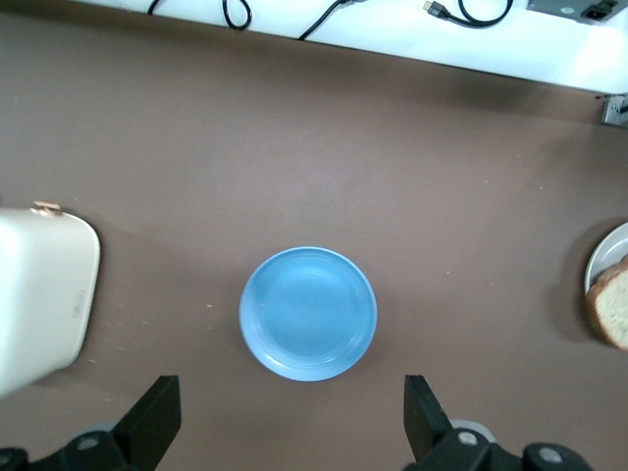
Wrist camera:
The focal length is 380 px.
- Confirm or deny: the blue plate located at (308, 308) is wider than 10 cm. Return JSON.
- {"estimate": true}
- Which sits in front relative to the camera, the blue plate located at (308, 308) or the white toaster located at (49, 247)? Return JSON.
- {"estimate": "white toaster"}
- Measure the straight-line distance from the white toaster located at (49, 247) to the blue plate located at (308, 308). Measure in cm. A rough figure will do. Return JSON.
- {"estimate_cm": 35}
